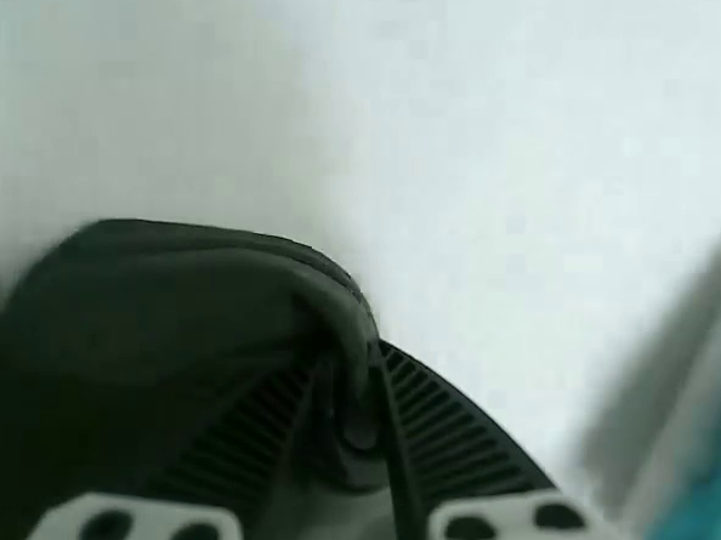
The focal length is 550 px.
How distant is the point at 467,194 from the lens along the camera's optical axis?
174 millimetres

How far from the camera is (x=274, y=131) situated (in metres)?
0.171

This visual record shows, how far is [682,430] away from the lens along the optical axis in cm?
17.7

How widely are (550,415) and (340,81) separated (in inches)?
5.21

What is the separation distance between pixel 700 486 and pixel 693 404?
1.03 inches

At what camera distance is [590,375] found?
18.7 centimetres

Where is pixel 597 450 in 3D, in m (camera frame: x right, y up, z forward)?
(0.084, -0.064, 0.192)

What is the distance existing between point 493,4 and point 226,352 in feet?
0.421

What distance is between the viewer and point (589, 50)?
16.5 centimetres

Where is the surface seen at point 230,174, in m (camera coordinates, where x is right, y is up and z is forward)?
(-0.041, 0.030, 0.174)

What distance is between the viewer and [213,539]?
0.073m

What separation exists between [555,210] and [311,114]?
0.084 meters

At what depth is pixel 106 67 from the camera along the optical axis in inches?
6.64

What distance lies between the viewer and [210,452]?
0.300 feet

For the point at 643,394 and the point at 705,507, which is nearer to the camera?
the point at 705,507
